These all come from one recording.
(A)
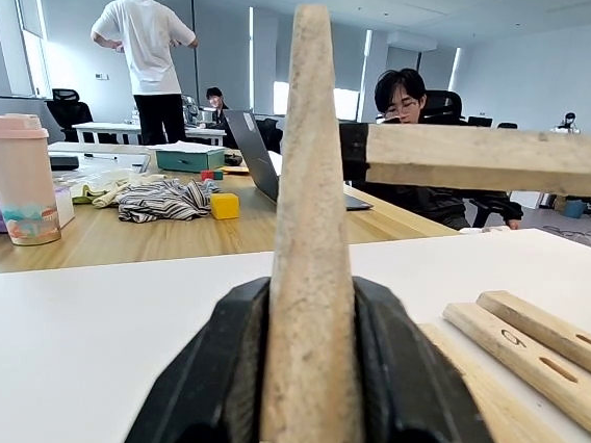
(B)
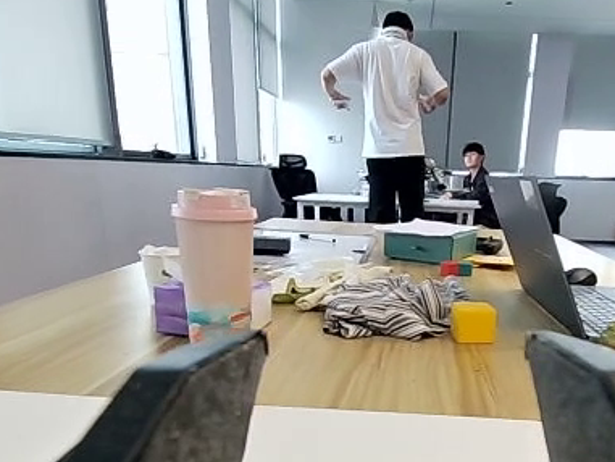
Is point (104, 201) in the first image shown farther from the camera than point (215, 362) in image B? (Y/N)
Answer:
Y
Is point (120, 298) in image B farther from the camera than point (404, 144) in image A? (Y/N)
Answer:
Y
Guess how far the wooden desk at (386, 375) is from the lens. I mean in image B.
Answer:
48.5 centimetres
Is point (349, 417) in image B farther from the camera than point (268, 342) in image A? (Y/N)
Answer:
Y
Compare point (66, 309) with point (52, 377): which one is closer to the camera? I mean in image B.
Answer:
point (52, 377)
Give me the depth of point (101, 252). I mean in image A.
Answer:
46.3 centimetres
